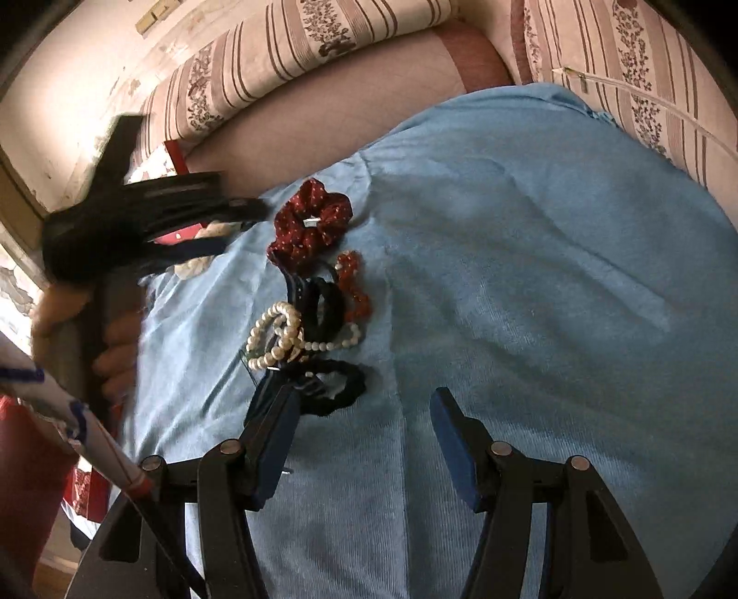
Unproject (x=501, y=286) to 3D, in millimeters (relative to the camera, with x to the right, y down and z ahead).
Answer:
(83, -19, 158)

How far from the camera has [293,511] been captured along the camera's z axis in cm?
13.6

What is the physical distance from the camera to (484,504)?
2.40 inches

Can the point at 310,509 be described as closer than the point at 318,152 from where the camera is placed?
Yes

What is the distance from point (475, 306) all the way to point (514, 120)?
12.21 inches

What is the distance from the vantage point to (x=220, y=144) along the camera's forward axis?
436 millimetres

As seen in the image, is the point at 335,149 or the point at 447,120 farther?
the point at 335,149

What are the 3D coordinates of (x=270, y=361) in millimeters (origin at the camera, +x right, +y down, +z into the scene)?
(-70, 33, 202)

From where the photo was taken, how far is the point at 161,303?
0.425m

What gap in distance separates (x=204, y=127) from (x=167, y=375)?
1.473 ft

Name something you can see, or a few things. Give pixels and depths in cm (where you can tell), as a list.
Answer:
- black hair tie (337,387)
- scrunchie (312,226): 25.7 cm

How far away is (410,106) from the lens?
38.4 cm

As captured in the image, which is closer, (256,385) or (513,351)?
(513,351)

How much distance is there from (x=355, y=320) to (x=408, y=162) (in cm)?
21.8

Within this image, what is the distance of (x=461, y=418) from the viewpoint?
3.68 inches

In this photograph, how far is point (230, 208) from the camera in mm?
158

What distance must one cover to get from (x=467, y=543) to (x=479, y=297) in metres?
0.136

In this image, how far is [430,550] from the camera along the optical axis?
0.313 feet
